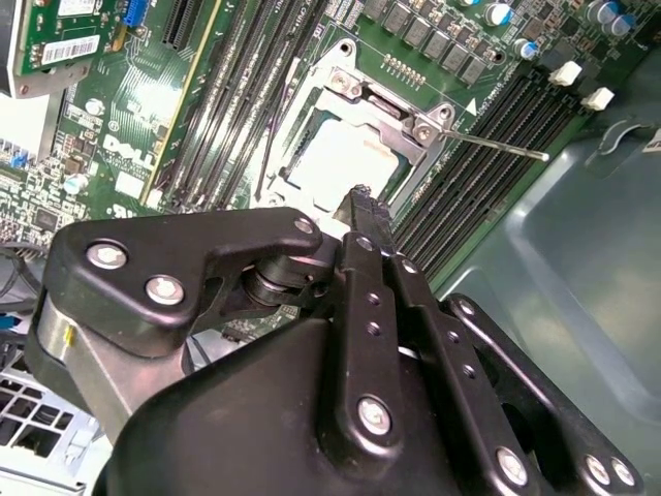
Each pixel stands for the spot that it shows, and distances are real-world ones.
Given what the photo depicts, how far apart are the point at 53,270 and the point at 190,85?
0.390 feet

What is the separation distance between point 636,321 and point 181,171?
0.673 feet

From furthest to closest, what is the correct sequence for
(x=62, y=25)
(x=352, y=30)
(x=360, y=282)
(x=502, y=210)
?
(x=502, y=210) > (x=352, y=30) > (x=62, y=25) > (x=360, y=282)

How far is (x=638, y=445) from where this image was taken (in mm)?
122

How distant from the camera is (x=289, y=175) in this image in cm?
20.9

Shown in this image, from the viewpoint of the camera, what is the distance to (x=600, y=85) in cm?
17.7

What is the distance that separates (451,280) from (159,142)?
17.8cm

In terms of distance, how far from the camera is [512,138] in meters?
0.20

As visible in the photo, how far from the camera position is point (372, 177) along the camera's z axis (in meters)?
0.21

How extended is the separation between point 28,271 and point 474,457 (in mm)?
279

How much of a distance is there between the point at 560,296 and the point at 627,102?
0.10 m

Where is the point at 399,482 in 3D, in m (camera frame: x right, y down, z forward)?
(0.011, 0.035, 0.061)

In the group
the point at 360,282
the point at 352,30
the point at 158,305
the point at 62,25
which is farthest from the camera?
the point at 352,30

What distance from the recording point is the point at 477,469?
0.205ft

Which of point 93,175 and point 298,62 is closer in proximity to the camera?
point 298,62

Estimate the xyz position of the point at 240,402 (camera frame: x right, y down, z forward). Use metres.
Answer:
(-0.013, 0.024, 0.062)

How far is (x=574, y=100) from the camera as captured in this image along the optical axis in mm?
182

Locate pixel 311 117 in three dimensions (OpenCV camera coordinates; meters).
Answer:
(-0.008, -0.061, 0.195)

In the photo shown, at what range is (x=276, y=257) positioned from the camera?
10.5cm

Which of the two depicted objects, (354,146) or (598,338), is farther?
(354,146)

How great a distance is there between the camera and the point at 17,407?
236mm

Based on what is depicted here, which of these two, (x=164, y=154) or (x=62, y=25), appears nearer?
(x=62, y=25)

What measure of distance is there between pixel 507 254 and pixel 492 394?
0.15 metres
